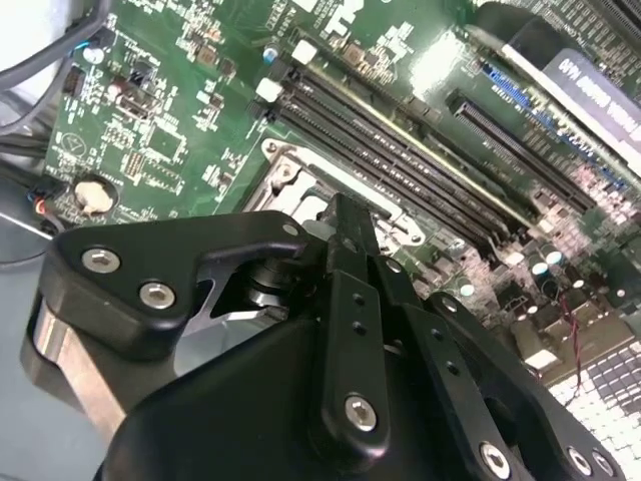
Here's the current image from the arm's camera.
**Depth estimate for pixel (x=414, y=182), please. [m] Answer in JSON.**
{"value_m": 0.204}

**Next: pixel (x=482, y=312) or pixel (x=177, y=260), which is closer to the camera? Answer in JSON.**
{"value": "pixel (x=177, y=260)"}

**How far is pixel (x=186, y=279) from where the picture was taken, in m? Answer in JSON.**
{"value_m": 0.077}

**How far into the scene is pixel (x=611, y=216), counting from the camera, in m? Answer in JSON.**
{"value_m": 0.211}

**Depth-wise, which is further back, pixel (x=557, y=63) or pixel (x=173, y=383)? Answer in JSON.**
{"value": "pixel (x=557, y=63)"}

